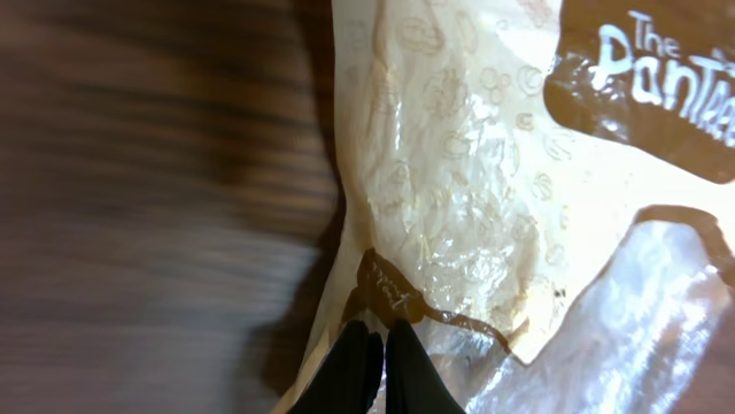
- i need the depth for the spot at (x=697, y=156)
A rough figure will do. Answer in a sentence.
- In this image, the depth of the spot at (x=697, y=156) is roughly 12 cm.
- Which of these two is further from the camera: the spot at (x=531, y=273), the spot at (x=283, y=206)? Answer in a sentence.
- Between the spot at (x=531, y=273) and the spot at (x=283, y=206), the object deeper in the scene is the spot at (x=531, y=273).
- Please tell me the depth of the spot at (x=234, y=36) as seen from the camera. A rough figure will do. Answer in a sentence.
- The range from the camera to the spot at (x=234, y=36) is 9 cm.
